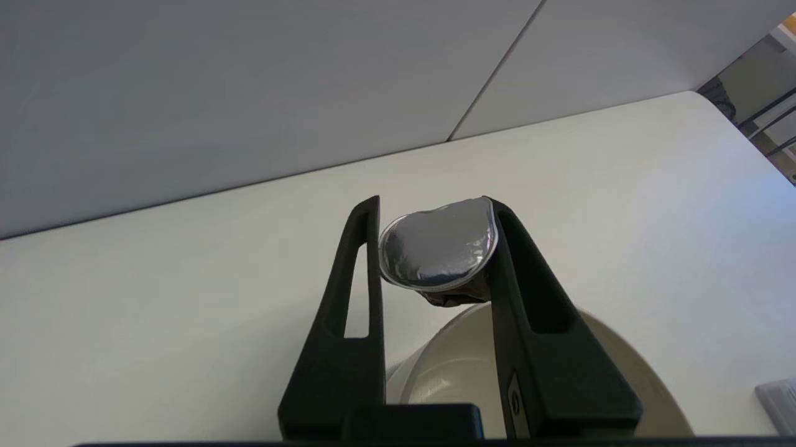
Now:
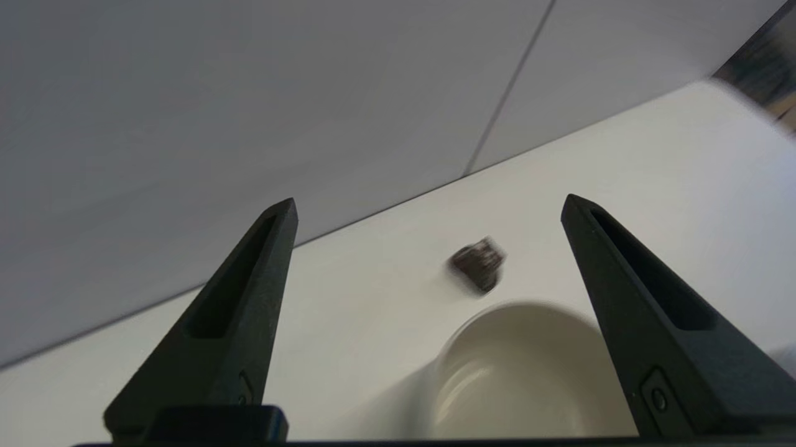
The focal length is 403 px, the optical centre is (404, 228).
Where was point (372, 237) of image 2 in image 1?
[322, 196]
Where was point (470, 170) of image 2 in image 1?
[454, 136]
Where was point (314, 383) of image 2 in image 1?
[211, 390]
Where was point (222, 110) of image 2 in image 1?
out of view
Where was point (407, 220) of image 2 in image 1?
[370, 182]
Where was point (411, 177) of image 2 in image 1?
[383, 122]
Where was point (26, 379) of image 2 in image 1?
out of view
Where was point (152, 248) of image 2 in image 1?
out of view
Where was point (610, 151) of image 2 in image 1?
[603, 142]
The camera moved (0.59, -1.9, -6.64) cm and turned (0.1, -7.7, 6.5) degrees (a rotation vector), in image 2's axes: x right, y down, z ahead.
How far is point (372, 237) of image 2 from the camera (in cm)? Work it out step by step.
In image 1: (322, 196)
Lens distortion: small
Without the rotation = (322, 196) rotated by (-0.1, 7.7, -6.5) degrees = (374, 204)
Parallax in y = 204 - 237 = -33 px
Pixels from centre = 204 - 228 = -24 px
Depth = (focal length · move down - pixels from centre · move ahead) / parallax = (403 · (-1.9) - (-24) · (-6.64)) / (-33) = (-765.7 - 159.36) / (-33) = -925.06 / (-33) = 28.0 cm
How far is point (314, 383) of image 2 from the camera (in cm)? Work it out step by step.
In image 1: (211, 390)
Lens distortion: small
Without the rotation = (211, 390) rotated by (-0.1, 7.7, -6.5) degrees = (292, 400)
Parallax in x = 292 - 314 = -22 px
Pixels from centre = 292 - 404 = -112 px
Depth = (focal length · move right - pixels from centre · move ahead) / parallax = (403 · 0.59 - (-112) · (-6.64)) / (-22) = (237.77 - 743.68) / (-22) = -505.91 / (-22) = 23.0 cm
